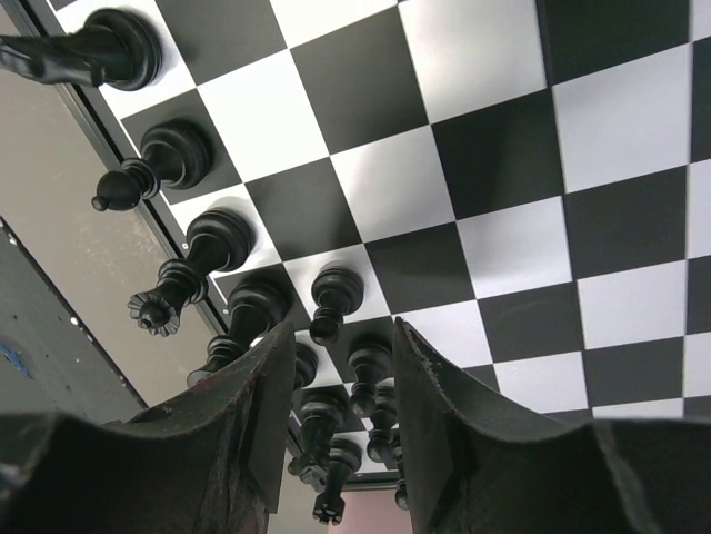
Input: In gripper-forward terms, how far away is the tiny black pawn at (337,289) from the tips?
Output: 23 millimeters.
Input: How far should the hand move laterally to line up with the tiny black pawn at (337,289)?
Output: Left: 3 millimeters.
